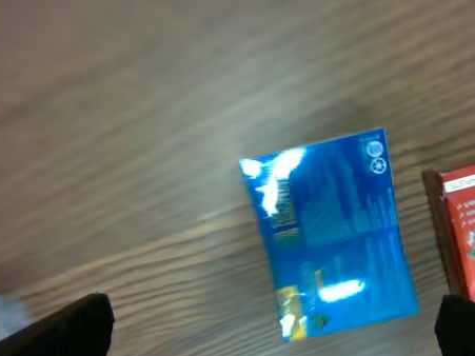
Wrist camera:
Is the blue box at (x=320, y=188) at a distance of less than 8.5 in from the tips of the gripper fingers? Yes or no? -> Yes
